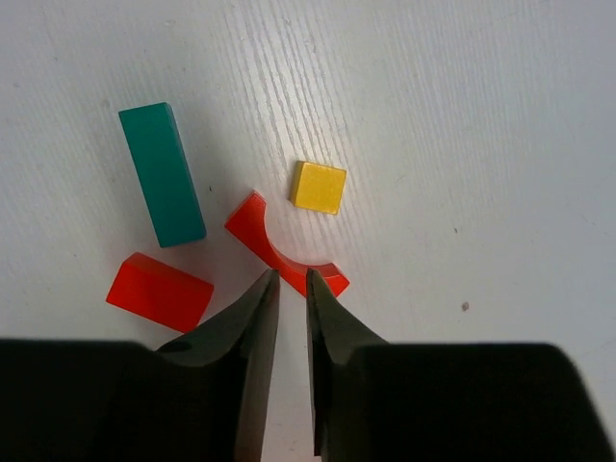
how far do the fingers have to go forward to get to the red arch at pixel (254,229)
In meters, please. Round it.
0.06
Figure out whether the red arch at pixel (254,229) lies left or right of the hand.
left
